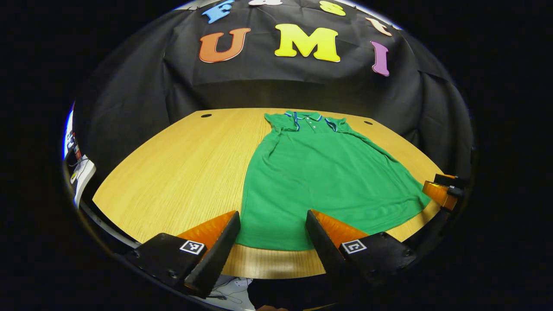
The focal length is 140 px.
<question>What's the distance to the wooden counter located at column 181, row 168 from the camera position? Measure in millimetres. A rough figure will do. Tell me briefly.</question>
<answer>Around 244 millimeters.</answer>
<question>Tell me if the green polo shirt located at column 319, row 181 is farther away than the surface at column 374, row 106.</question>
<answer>no</answer>
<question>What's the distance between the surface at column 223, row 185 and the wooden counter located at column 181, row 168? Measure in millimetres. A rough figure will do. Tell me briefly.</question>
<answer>About 117 millimeters apart.</answer>
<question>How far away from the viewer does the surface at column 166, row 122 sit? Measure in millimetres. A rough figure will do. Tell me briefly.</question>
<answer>Close to 632 millimeters.</answer>
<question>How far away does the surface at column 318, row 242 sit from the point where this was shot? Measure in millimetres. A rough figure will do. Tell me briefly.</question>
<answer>Around 100 millimeters.</answer>
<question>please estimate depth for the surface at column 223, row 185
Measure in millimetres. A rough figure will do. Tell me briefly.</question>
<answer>It's 217 millimeters away.</answer>
